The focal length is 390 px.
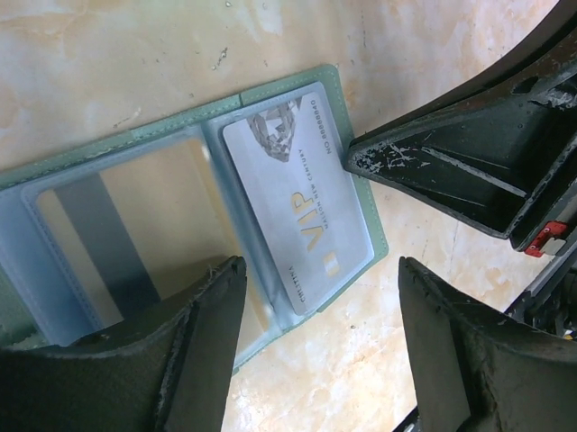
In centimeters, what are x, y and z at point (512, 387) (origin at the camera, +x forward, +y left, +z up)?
(5.8, -3.5, -2.7)

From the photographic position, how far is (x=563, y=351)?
0.195 ft

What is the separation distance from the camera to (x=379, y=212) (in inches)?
8.52

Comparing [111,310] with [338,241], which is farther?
[338,241]

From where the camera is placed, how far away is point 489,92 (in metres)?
0.15

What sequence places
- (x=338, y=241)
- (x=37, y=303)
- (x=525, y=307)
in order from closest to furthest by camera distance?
(x=37, y=303)
(x=338, y=241)
(x=525, y=307)

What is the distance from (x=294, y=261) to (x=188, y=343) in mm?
85

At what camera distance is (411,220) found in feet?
0.77

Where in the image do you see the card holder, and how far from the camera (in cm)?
(332, 123), 18.1 cm

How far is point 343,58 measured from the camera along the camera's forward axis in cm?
19.0

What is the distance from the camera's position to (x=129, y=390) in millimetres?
63

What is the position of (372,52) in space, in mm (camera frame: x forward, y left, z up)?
(203, -45, 87)

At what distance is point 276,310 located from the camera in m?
0.17

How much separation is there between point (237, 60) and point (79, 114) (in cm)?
6.2

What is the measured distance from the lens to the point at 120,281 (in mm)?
132

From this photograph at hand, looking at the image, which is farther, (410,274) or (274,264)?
(274,264)

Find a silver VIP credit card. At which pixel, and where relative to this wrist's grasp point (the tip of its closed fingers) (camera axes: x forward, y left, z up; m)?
(305,193), offset (0.023, 0.005, 0.029)

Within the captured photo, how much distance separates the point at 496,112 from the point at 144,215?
137mm

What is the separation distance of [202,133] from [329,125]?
62mm
